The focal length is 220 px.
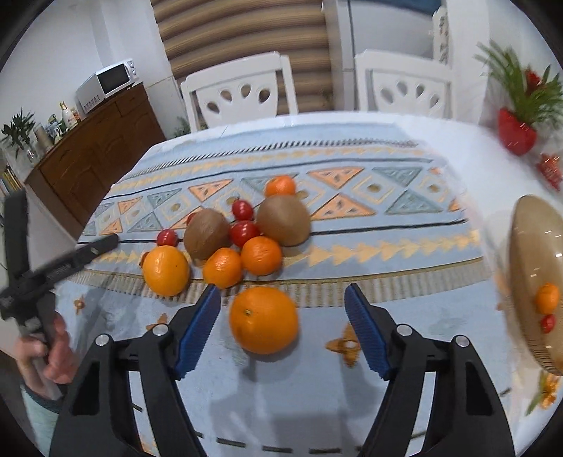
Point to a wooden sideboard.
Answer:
(95, 155)

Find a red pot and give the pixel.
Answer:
(516, 135)

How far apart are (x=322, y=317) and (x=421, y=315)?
0.10 m

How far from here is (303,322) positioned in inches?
7.43

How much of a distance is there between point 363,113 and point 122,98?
1.61 m

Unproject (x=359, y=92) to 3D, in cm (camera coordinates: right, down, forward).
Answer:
(22.4, -40.3, 50.6)

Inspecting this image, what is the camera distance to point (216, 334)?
19.1 cm

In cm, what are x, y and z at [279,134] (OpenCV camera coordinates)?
(-0.6, -20.5, 42.3)

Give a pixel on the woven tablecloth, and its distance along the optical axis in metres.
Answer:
(405, 246), 0.216 metres

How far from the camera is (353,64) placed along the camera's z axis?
0.78 meters

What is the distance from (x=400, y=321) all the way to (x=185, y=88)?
0.80 meters

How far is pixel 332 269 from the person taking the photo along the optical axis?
21.7 cm

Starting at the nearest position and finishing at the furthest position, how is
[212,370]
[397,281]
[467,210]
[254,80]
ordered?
[212,370]
[397,281]
[467,210]
[254,80]

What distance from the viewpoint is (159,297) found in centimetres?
22.4

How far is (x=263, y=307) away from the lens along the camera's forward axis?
6.02 inches

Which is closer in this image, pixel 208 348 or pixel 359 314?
pixel 359 314

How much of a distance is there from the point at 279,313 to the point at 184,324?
0.286 ft

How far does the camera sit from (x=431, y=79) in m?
0.43

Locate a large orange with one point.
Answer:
(263, 319)

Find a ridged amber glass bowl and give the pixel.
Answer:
(535, 246)

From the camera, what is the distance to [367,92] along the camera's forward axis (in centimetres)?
50.6

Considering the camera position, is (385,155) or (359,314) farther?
(385,155)
